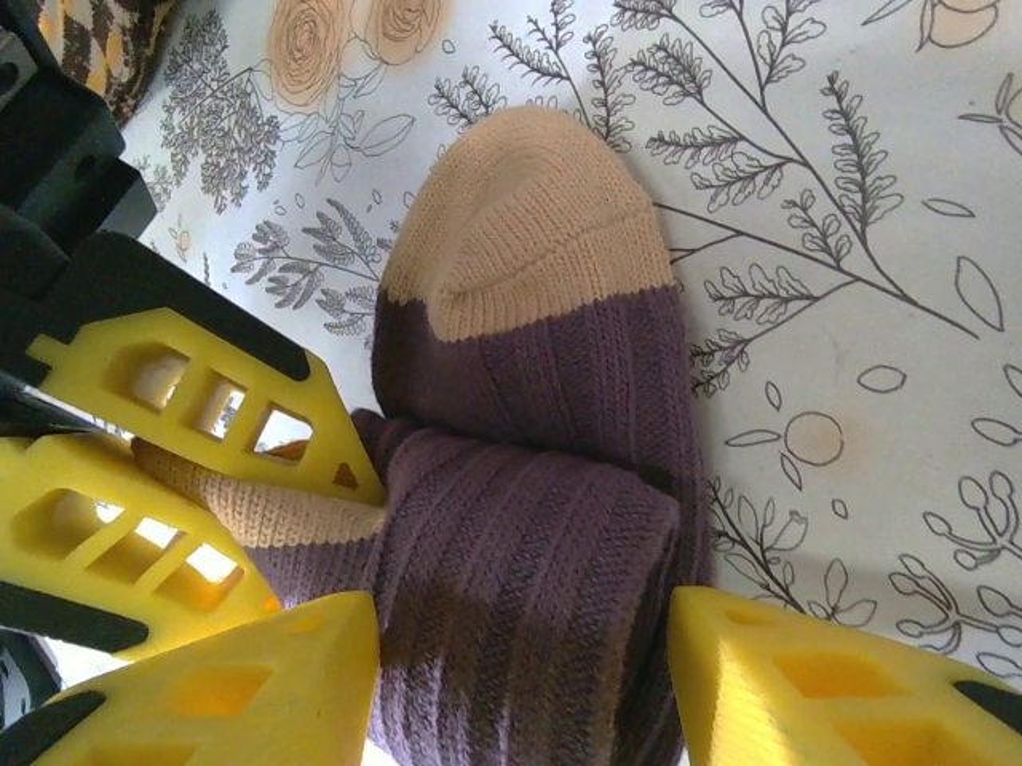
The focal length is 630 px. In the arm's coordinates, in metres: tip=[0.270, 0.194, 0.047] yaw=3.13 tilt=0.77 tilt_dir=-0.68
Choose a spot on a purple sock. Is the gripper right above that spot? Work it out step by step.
Purple sock: at (543, 529)
Spot straight below the gripper: (523, 619)
Error right in the picture: about 0.006 m
Error up in the picture: about 0.015 m
Picture right, in the arm's axes = (cos(yaw), sin(yaw)) = (cos(3.13), sin(3.13)) = (-1.000, 0.012)
Picture up, in the arm's axes = (-sin(yaw), cos(yaw)) = (-0.012, -1.000)
Move = error right * picture right + error up * picture up = 0.006 * (-1.000, 0.012) + 0.015 * (-0.012, -1.000) = (-0.006, -0.015) m
Target = tip + move = (0.270, 0.194) + (-0.006, -0.015) = (0.264, 0.179) m
Distance to move = sqrt((-0.006)^2 + (-0.015)^2) = 0.016 m
Lined up (within 0.02 m)? 0.016 < 0.02, so yes
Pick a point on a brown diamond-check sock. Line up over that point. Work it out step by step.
Brown diamond-check sock: at (96, 34)
Spot straight below the gripper: (523, 619)
Error right in the picture: about -0.216 m
Error up in the picture: about 0.176 m
Picture right, in the arm's axes = (cos(yaw), sin(yaw)) = (cos(3.13), sin(3.13)) = (-1.000, 0.012)
Picture up, in the arm's axes = (-sin(yaw), cos(yaw)) = (-0.012, -1.000)
Move = error right * picture right + error up * picture up = -0.216 * (-1.000, 0.012) + 0.176 * (-0.012, -1.000) = (0.214, -0.179) m
Target = tip + move = (0.270, 0.194) + (0.214, -0.179) = (0.484, 0.015) m
Distance to move = sqrt(0.214^2 + (-0.179)^2) = 0.279 m
Lined up before moving (within 0.02 m)? 0.279 >= 0.02, so no
